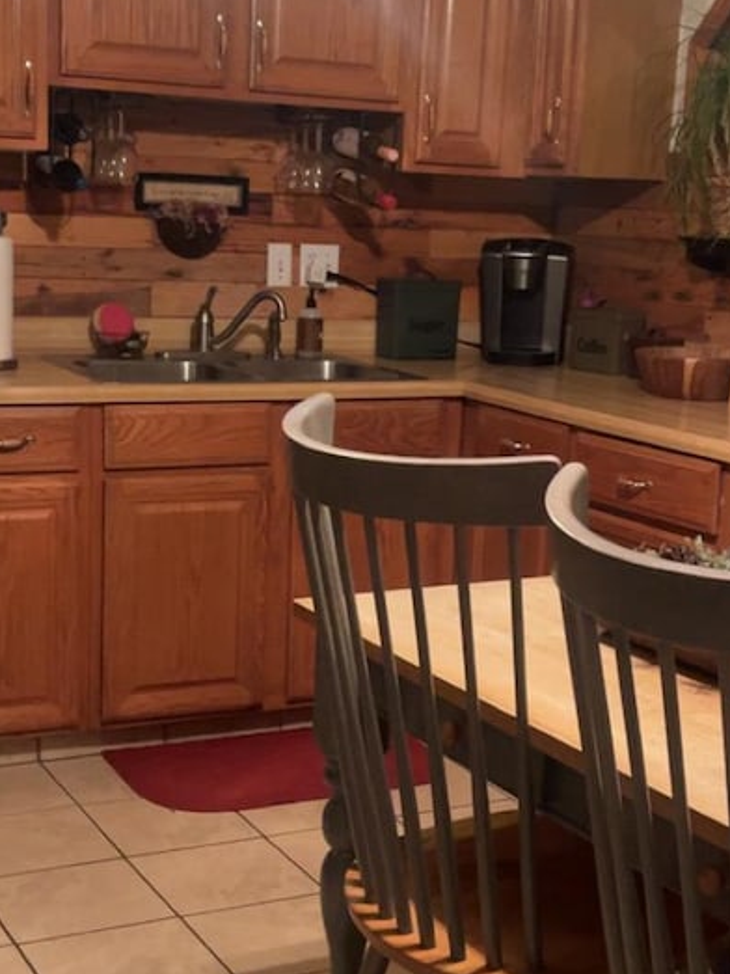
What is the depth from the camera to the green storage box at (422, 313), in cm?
448.0
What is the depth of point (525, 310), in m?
4.418
